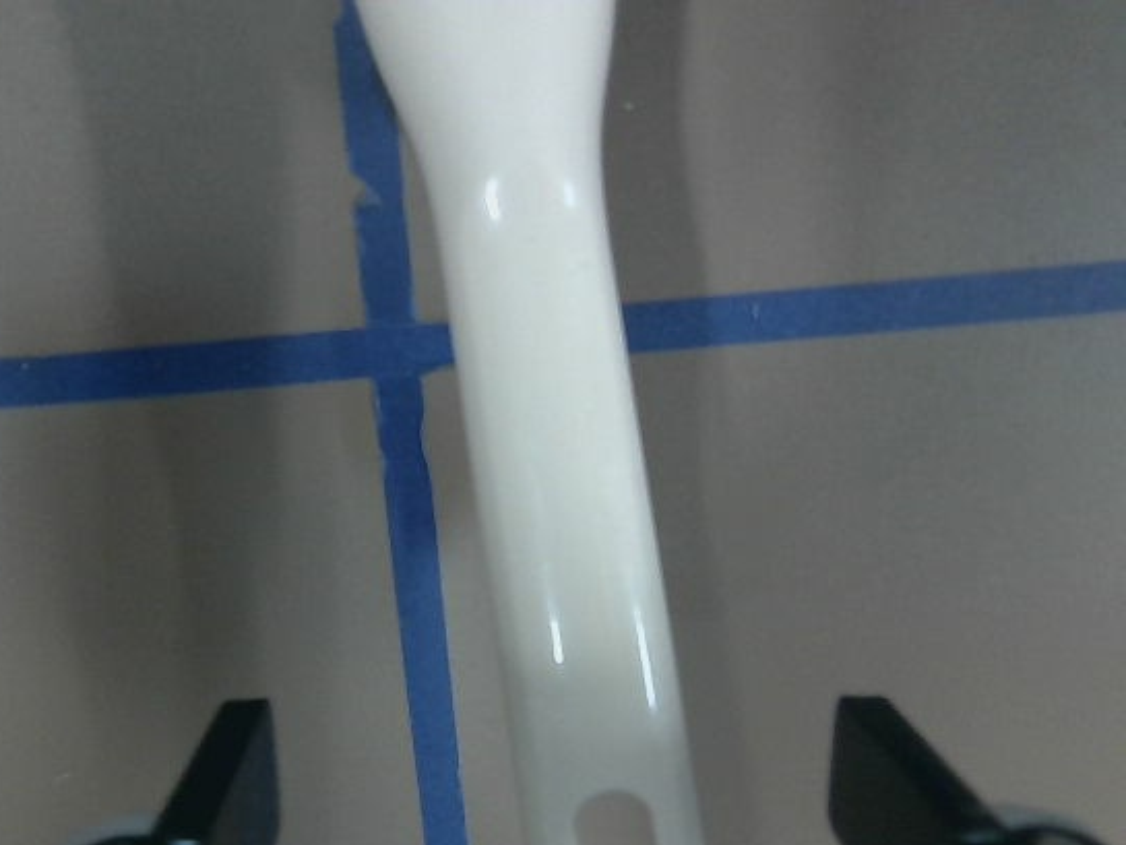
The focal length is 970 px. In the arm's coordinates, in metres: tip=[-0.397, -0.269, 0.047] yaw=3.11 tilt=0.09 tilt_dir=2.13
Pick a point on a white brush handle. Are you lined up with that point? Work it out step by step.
White brush handle: pixel (494, 81)
Where the gripper would land: (551, 728)
Offset right in the picture ≈ -0.008 m
Offset up in the picture ≈ 0.097 m
Picture right, in the arm's axes = (cos(yaw), sin(yaw)) = (cos(3.11), sin(3.11)) = (-1.000, 0.032)
Picture up, in the arm's axes = (-sin(yaw), cos(yaw)) = (-0.032, -1.000)
Move = offset right × picture right + offset up × picture up = -0.008 × (-1.000, 0.032) + 0.097 × (-0.032, -1.000) = (0.005, -0.097) m
New position = tip + move = (-0.397, -0.269) + (0.005, -0.097) = (-0.392, -0.366) m
Distance to move = √(0.005² + (-0.097)²) = 0.097 m
Lined up (within 0.02 m)? 0.097 ≥ 0.02, so no
